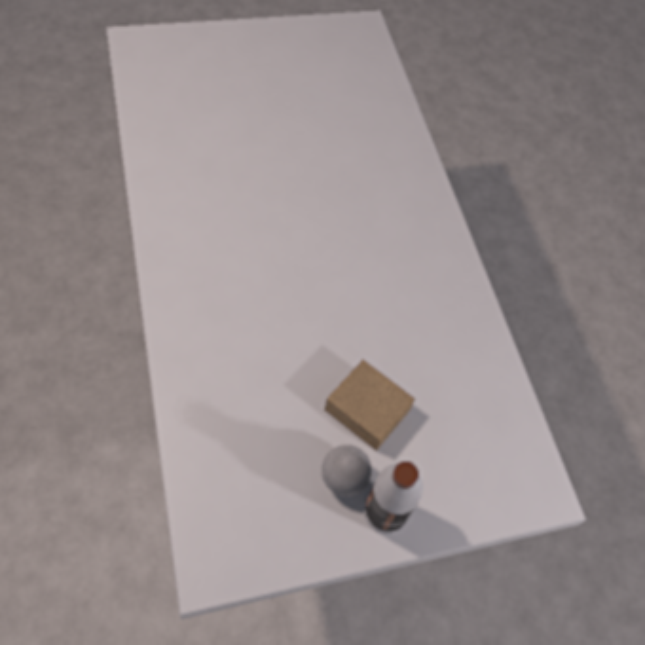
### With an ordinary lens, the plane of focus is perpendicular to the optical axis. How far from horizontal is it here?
Approx. 31 deg

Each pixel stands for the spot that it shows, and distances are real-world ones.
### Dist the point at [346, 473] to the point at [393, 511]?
Approx. 8.8 cm

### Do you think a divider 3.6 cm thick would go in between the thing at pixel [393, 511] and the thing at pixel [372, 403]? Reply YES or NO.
YES

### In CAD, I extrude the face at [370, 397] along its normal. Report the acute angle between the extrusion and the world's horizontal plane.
Approx. 90 deg

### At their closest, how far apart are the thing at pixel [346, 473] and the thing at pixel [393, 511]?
Approx. 1.0 cm

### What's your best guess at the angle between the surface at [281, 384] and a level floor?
Approx. 0 deg

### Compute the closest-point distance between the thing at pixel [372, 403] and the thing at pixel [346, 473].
Approx. 2.6 cm

